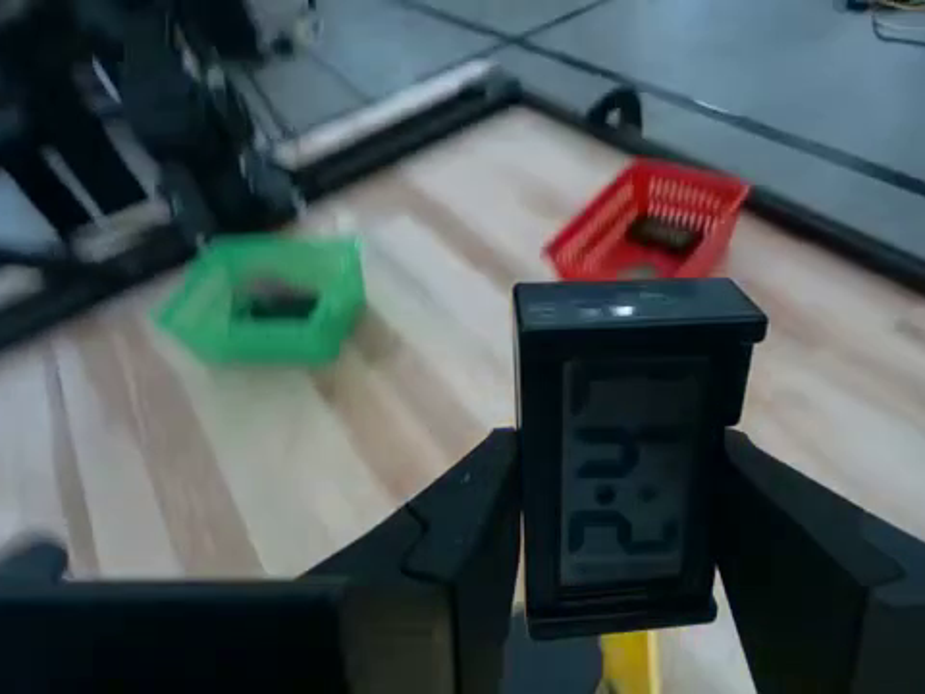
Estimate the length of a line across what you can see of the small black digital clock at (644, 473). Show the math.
Physical size ~ 5.9 cm
Edges: (638, 281), (649, 626)
Apparent size = sqrt((649 - 638)**2 + (626 - 281)**2) = 345 px
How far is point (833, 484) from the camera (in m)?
0.383
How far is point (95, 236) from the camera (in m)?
0.723
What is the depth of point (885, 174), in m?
2.064
